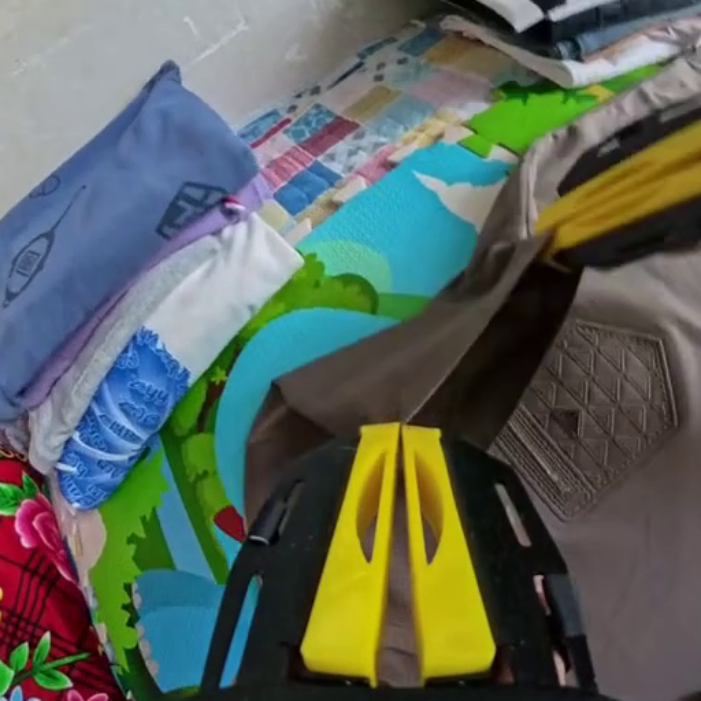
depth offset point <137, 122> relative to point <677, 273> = 12.7 centimetres
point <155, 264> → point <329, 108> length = 36.2 centimetres
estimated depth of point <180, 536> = 33.6 centimetres
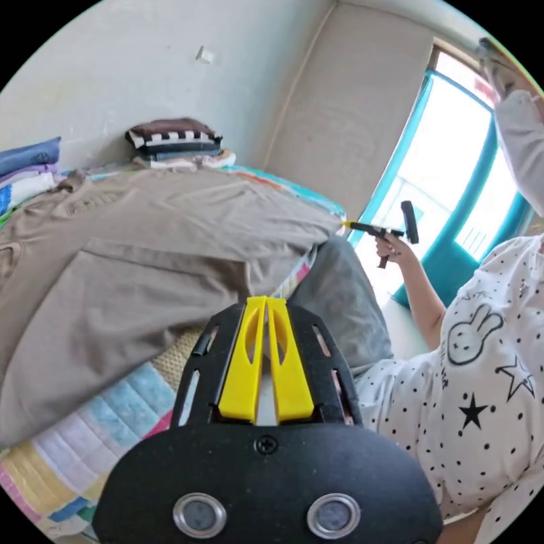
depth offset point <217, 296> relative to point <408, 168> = -113.3 centimetres
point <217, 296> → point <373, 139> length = 181.5 centimetres
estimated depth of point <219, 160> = 81.9 centimetres
